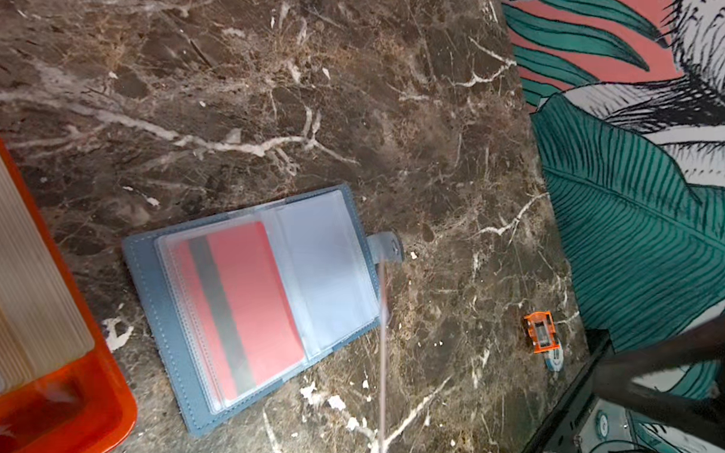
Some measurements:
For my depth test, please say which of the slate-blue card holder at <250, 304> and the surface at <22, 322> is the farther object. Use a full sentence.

Between the surface at <22, 322> and the slate-blue card holder at <250, 304>, the one that lies farther from the camera is the slate-blue card holder at <250, 304>.

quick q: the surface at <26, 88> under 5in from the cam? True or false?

false

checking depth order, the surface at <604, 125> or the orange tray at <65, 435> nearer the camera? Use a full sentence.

Of the surface at <604, 125> and the orange tray at <65, 435>, the shallower in depth is the orange tray at <65, 435>.

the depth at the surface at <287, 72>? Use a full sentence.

From the look of it, the surface at <287, 72> is 12.1in from the camera.

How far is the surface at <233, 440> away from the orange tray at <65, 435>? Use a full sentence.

Measured in 3D, the distance from the surface at <233, 440> to the orange tray at <65, 435> is 3.4in.

